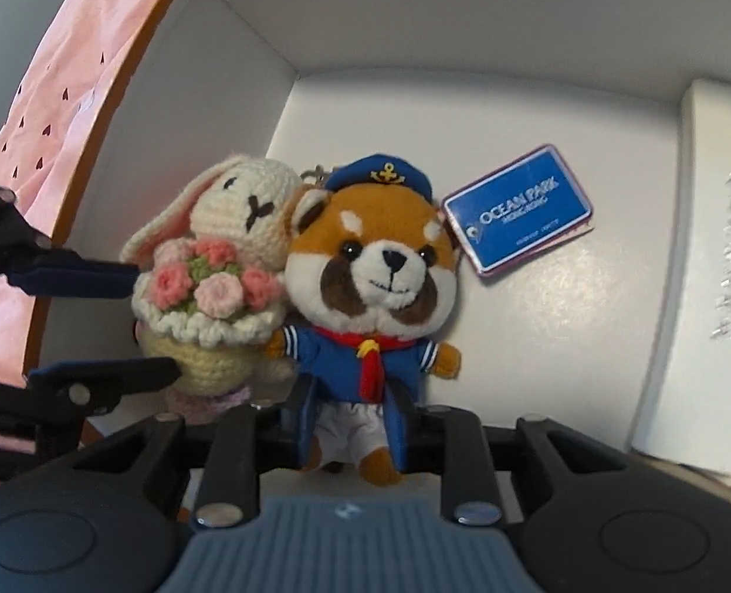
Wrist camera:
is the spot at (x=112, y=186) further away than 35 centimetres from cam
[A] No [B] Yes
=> A
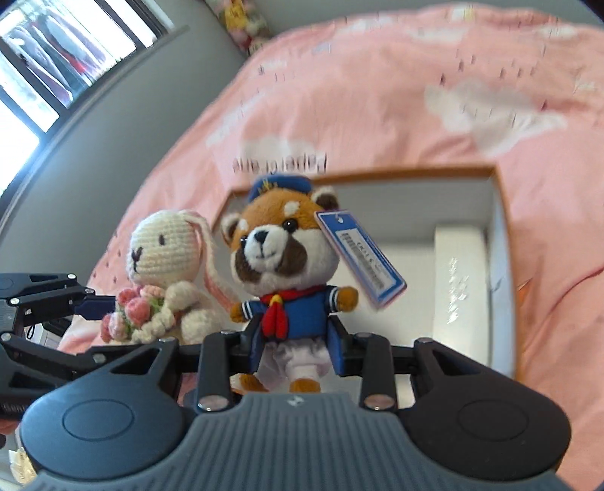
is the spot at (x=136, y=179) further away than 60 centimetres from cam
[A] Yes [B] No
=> A
